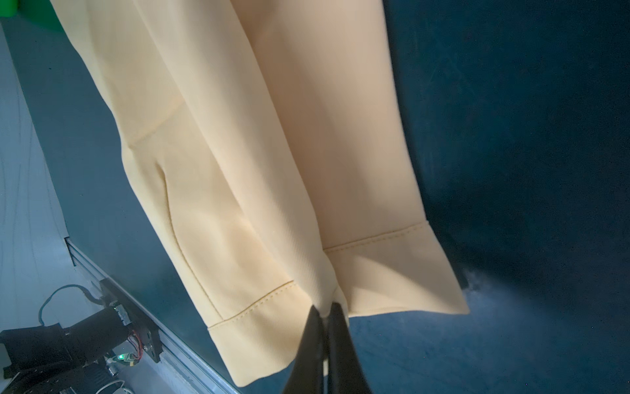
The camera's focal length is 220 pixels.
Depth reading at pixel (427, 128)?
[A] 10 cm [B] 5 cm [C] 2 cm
[A]
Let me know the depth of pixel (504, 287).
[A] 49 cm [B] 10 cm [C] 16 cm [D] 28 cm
[B]
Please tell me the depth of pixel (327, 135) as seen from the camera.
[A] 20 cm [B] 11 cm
[B]
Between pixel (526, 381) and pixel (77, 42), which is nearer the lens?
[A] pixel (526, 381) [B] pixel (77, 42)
[A]
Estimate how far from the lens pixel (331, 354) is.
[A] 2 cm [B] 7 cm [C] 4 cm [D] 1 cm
[B]
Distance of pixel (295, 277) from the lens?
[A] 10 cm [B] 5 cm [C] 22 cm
[A]
